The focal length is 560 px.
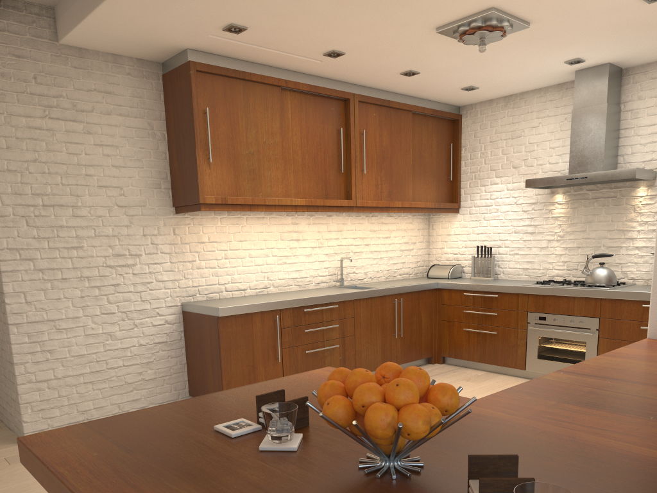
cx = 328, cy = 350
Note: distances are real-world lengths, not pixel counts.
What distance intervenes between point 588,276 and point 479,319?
114cm

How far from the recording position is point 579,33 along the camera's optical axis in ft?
13.2

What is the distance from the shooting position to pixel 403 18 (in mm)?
3668

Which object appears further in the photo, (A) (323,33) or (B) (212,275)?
(B) (212,275)

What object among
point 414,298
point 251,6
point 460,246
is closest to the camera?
point 251,6

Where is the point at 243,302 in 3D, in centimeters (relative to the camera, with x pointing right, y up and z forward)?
(-71, 41, 468)

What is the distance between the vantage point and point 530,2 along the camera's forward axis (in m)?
3.47

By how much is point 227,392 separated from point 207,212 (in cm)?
331

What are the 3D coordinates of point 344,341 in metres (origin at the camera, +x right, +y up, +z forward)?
(0.15, 0.09, 5.30)

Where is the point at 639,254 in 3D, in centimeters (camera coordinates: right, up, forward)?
(283, 88, 509)

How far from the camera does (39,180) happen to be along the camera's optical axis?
395cm

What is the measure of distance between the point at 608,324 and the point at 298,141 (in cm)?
312

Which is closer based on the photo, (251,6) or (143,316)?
(251,6)

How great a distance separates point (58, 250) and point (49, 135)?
2.62 ft

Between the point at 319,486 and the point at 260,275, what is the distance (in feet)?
14.1

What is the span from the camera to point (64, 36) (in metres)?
3.81

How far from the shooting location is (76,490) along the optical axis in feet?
3.83

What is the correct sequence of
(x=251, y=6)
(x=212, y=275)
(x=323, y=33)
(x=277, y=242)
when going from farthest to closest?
(x=277, y=242) → (x=212, y=275) → (x=323, y=33) → (x=251, y=6)

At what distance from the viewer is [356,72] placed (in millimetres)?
4821

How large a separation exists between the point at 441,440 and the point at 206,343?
342cm

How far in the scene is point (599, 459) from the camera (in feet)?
4.08

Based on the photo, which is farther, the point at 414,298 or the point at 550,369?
the point at 414,298

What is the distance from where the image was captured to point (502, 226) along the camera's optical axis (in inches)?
239
